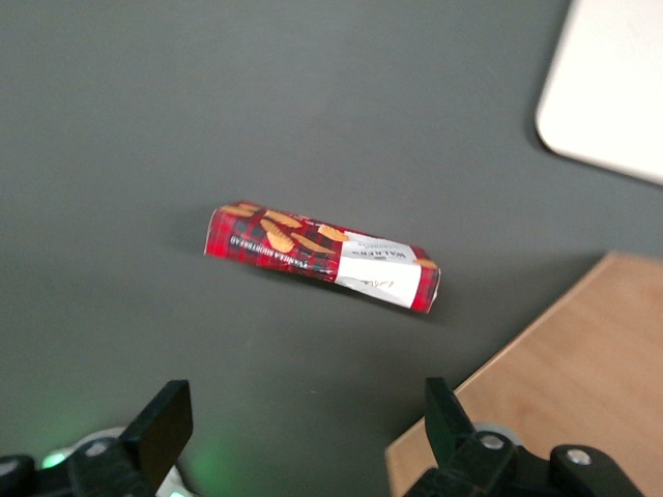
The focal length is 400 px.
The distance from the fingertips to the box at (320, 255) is 20.0 cm.
